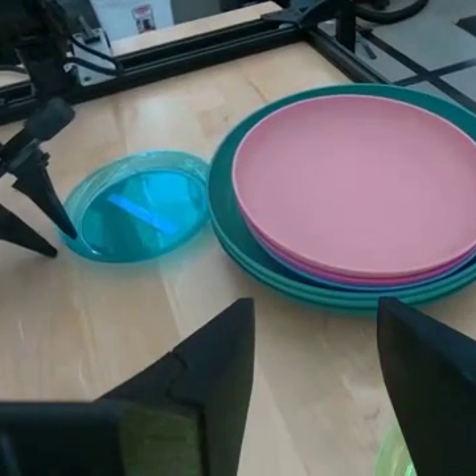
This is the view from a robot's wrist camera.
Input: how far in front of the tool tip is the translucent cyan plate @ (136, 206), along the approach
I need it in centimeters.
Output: 31 cm.
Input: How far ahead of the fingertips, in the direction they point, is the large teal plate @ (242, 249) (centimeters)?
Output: 20 cm.
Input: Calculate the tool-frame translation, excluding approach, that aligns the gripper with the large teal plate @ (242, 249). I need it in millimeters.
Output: Left 34 mm, then down 61 mm.
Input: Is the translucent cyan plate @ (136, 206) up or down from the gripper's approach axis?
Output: Down.
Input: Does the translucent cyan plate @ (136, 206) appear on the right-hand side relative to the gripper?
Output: No.
